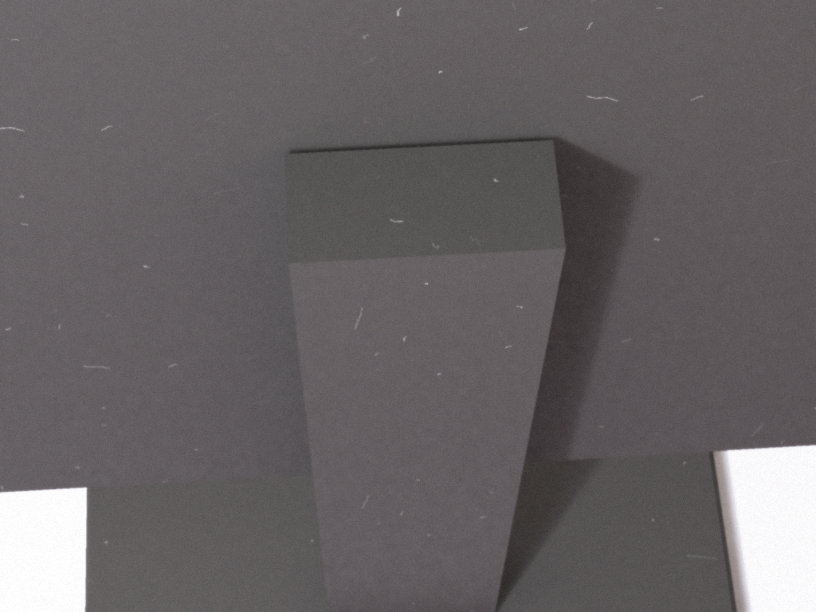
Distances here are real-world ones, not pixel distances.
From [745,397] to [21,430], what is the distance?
0.203 meters

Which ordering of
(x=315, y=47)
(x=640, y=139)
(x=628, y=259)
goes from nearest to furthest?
(x=315, y=47) < (x=640, y=139) < (x=628, y=259)

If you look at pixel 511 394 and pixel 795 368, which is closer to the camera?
pixel 511 394

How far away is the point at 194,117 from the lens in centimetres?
34.8

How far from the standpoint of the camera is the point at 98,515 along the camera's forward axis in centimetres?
61.0

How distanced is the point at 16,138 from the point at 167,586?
10.99 inches

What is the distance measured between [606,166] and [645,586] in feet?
0.850

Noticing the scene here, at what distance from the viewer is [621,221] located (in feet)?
1.313

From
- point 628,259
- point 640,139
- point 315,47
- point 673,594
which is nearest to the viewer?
point 315,47

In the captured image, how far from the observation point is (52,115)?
34.5cm

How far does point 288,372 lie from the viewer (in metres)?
0.465

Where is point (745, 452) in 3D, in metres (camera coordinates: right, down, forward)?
(0.121, 0.052, 0.632)

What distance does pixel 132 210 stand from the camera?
14.99 inches

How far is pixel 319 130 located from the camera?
35.6cm

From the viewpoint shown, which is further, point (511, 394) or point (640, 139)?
point (511, 394)

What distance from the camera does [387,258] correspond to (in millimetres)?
351

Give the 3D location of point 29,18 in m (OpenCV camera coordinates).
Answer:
(-0.067, -0.051, 0.315)

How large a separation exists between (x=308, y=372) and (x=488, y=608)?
21.1 cm

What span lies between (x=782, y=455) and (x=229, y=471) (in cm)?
21.4

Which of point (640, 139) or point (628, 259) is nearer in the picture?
point (640, 139)

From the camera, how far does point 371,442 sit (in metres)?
0.441

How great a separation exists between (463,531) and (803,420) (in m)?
0.106

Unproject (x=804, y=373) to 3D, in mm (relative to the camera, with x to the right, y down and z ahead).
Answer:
(109, 19, 488)
